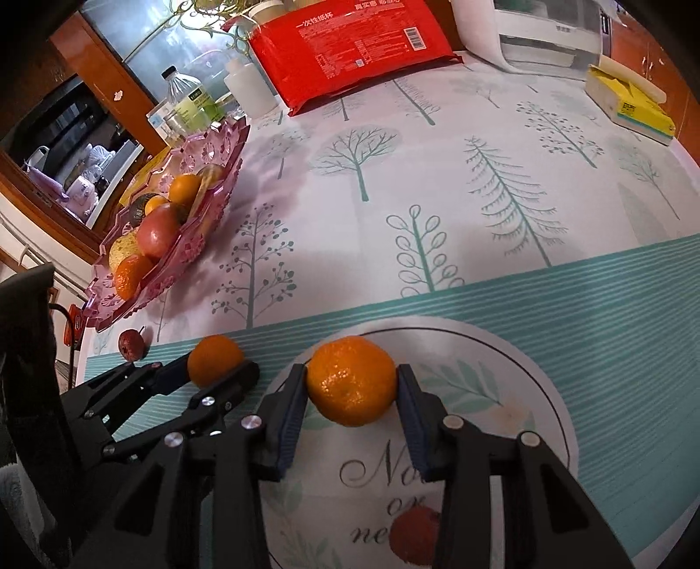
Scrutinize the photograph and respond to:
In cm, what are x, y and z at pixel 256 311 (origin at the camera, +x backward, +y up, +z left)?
(-18.9, -0.7, 7.0)

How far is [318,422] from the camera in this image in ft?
0.466

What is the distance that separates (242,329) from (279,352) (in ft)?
0.131

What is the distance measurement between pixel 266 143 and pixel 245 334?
27.2 cm

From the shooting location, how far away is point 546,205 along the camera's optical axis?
149 millimetres

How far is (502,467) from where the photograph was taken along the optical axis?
6.2 cm

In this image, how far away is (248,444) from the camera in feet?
0.219

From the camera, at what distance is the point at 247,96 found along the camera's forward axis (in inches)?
13.44

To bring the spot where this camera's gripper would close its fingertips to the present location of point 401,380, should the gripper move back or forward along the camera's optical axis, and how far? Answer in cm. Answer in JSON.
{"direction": "back", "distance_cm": 2.3}

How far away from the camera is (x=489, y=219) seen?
0.524 feet

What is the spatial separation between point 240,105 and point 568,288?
54.0cm

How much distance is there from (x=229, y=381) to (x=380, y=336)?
92 mm

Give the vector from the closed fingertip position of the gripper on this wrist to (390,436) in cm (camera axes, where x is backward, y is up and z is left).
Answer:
(0.2, -3.5, -2.0)

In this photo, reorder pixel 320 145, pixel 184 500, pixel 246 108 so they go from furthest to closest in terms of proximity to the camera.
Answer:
pixel 246 108
pixel 320 145
pixel 184 500

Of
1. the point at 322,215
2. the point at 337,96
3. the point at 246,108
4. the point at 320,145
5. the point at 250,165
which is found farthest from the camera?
the point at 246,108

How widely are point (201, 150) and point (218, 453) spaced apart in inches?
14.19

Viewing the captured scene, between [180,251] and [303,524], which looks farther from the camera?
[180,251]

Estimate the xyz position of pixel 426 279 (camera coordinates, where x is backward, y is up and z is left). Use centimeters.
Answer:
(-15.7, 1.3, -4.6)

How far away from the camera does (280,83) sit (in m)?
0.275

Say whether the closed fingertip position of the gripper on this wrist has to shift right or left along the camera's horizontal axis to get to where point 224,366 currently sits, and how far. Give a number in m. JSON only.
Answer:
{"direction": "left", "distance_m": 0.077}

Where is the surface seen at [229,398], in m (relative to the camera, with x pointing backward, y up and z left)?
(-0.131, -0.054, 0.067)

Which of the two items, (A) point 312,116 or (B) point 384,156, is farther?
(A) point 312,116

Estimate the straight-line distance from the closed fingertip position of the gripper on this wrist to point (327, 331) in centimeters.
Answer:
4.2

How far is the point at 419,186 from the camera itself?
18.9 centimetres

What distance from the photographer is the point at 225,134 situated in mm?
245

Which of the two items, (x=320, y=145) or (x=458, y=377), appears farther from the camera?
(x=320, y=145)

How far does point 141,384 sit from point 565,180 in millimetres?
348
